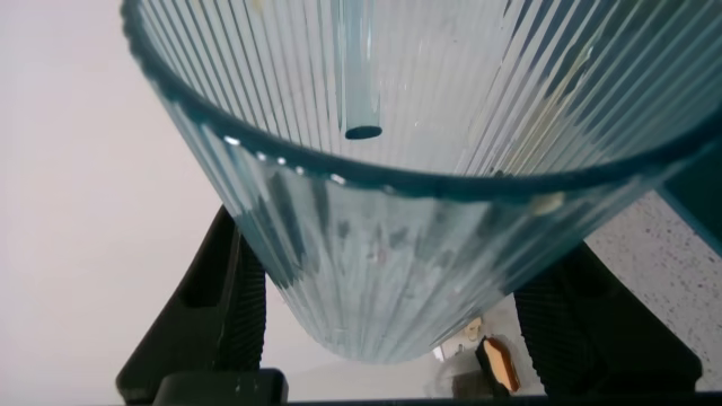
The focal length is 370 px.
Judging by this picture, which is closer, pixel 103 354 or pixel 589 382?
pixel 589 382

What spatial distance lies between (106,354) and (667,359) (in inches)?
37.67

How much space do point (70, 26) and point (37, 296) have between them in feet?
1.649

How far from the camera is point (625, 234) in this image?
0.303 m

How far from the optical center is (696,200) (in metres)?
0.142

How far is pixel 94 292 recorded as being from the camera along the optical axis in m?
0.647

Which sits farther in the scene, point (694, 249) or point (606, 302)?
point (694, 249)

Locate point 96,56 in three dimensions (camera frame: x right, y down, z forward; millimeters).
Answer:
(-293, -165, 411)

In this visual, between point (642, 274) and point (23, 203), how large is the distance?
2.454ft

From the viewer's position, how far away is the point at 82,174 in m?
0.502

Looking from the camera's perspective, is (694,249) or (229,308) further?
(694,249)

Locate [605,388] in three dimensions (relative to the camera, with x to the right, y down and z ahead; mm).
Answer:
(46, 34, 66)

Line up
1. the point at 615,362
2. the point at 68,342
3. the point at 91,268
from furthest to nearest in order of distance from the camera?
the point at 68,342, the point at 91,268, the point at 615,362

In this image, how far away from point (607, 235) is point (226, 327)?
1.183 feet

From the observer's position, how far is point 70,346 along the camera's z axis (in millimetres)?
735

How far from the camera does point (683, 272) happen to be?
255 millimetres

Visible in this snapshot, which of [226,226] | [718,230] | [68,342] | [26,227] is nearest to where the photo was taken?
[226,226]

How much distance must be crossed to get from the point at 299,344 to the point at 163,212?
1.670 ft

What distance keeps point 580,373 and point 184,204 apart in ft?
1.872

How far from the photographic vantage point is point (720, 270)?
227mm

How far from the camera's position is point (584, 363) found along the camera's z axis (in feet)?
0.233

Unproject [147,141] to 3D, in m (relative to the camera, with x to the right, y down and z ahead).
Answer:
(-0.276, -0.080, 0.484)

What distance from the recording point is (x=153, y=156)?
498mm
